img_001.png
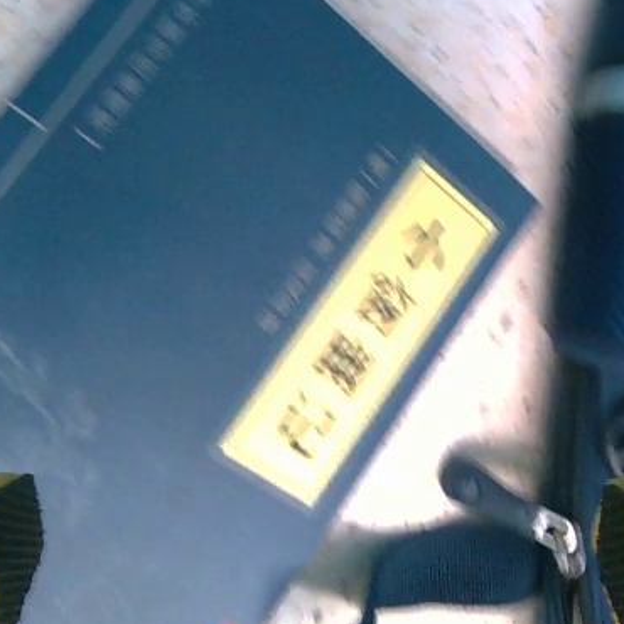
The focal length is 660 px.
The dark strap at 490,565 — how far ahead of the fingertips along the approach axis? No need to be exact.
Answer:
8 cm
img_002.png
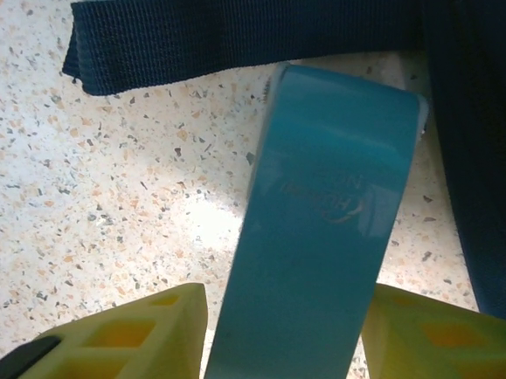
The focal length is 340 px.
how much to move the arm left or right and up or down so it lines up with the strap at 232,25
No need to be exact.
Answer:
Left: 2 cm, up: 7 cm
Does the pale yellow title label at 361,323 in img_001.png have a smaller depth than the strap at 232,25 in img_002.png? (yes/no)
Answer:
No
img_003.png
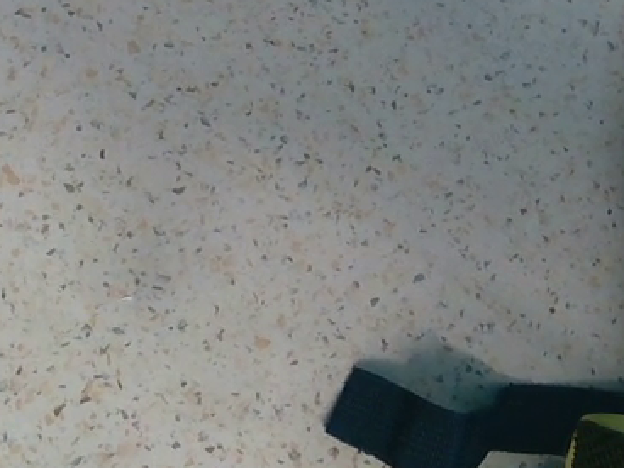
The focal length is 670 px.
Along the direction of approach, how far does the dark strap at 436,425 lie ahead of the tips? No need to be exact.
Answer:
10 cm
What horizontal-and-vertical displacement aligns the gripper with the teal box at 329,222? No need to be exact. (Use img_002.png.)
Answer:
Right: 1 cm, up: 3 cm
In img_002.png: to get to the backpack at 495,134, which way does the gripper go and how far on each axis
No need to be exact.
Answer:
Right: 6 cm, up: 4 cm, forward: 3 cm
